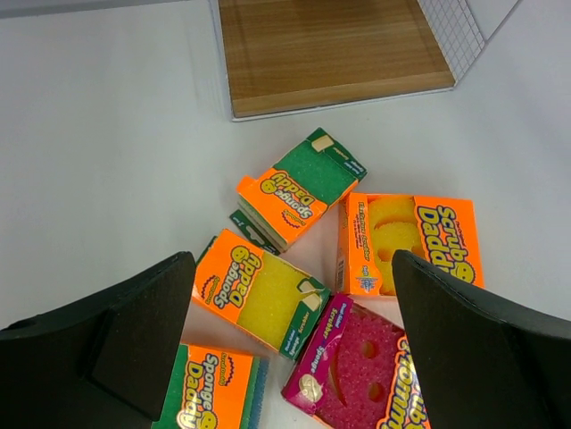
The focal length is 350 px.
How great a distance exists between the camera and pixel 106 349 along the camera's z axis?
0.08m

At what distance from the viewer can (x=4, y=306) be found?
33.6 centimetres

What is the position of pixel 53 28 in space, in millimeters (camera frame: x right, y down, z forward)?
(-309, -244, 450)

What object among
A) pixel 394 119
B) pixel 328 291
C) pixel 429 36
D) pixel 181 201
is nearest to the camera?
pixel 328 291

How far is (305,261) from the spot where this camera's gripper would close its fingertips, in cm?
22.4

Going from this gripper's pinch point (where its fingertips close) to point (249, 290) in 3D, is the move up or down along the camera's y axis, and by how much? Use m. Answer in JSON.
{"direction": "down", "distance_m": 0.049}

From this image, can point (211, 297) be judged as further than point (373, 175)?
No

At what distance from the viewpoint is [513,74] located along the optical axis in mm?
479

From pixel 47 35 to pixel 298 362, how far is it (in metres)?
0.50

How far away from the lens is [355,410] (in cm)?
29.3

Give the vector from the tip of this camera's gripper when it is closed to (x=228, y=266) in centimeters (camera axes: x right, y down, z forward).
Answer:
(-5.6, 2.7, 16.6)

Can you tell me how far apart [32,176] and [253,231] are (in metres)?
0.25

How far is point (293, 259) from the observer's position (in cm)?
37.0

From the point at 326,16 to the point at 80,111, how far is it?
340mm

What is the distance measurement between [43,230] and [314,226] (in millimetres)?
288

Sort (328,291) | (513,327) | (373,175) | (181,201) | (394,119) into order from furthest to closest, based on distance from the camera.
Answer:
1. (394,119)
2. (373,175)
3. (181,201)
4. (328,291)
5. (513,327)

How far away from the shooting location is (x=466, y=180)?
1.371ft

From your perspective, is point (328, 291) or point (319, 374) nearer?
point (319, 374)

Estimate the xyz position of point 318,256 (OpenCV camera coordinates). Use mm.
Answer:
(30, 44, 374)

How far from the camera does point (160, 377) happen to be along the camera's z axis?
0.11 m

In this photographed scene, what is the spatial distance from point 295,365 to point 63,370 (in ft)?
0.87

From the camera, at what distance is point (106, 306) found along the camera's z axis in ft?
0.29

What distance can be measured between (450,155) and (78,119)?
451mm

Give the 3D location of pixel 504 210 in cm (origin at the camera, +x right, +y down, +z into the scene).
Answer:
(25.3, -0.5, 40.8)

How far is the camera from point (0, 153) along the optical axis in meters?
0.39

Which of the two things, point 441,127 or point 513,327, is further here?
point 441,127

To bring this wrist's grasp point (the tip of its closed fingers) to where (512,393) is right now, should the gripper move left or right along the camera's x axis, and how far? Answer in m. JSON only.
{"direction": "right", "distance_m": 0.043}
